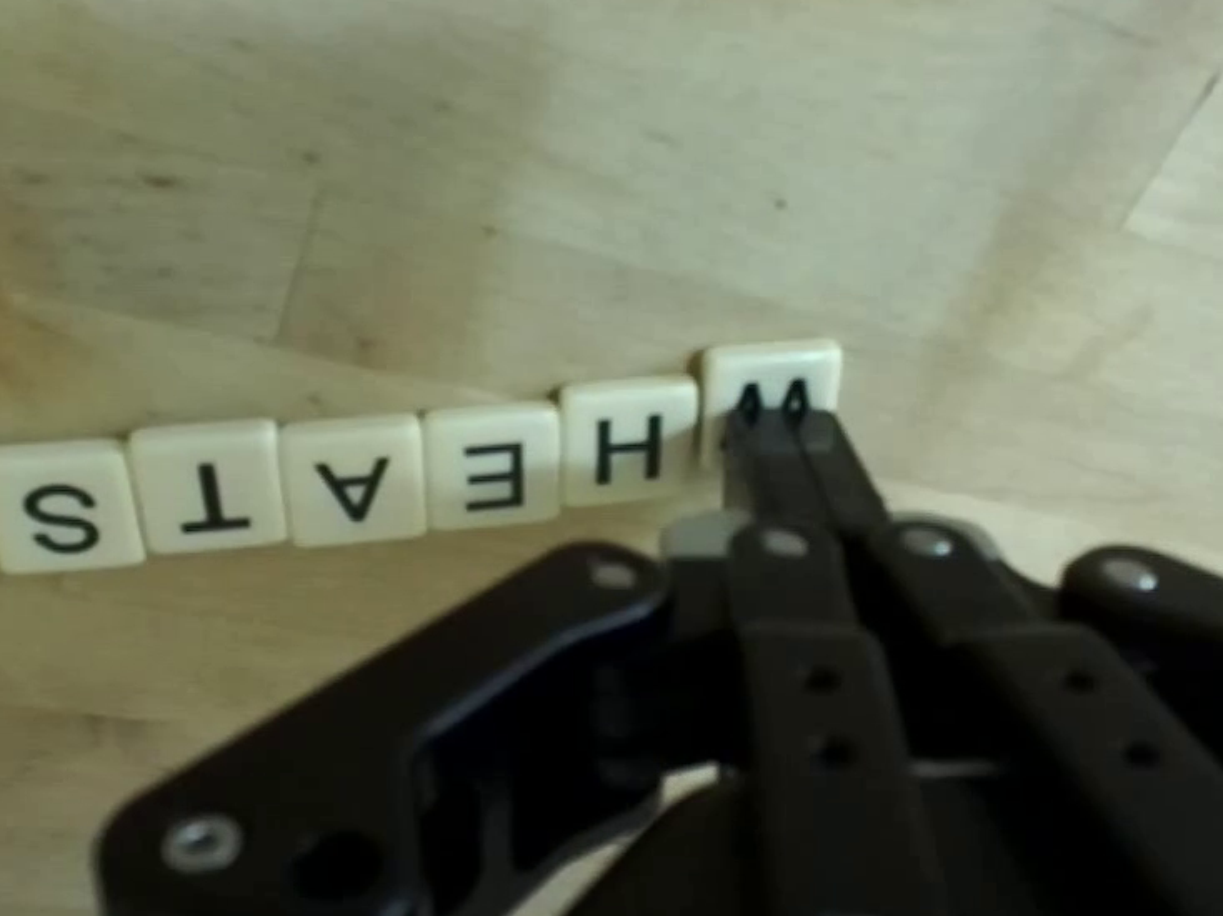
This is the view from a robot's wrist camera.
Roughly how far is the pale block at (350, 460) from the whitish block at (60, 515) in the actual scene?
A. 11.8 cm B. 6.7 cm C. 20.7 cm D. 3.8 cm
D
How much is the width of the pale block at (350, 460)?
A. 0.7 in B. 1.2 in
A
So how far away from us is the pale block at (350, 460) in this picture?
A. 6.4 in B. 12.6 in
A
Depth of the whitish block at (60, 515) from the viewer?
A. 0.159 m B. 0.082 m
A
